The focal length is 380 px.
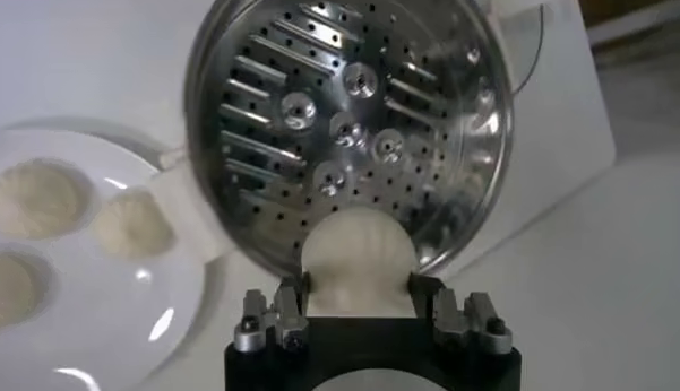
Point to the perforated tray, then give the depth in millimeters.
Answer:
(350, 121), 383 millimeters

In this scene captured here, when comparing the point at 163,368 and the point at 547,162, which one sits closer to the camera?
the point at 163,368

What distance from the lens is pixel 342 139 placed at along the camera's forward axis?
0.38 meters

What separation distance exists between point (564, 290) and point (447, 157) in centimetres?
28.4

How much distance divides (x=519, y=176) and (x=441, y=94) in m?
0.33

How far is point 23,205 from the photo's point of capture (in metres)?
0.37

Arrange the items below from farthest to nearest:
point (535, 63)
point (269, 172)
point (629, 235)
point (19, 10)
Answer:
point (535, 63) → point (629, 235) → point (19, 10) → point (269, 172)

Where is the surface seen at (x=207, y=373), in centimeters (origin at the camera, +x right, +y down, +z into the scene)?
(-17.4, 23.3, 48.8)

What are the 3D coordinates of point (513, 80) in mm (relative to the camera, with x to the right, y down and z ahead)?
(298, -198, 643)

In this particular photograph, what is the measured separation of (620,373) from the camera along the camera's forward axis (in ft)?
1.30

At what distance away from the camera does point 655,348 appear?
402mm

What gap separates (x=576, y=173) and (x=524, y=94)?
19.4cm

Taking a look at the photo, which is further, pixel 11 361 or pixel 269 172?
pixel 11 361

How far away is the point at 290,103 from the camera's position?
1.188ft

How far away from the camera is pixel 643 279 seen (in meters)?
0.48

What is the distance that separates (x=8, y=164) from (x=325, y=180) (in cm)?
33.8

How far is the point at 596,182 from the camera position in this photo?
72.8cm

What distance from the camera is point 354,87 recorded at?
15.01 inches
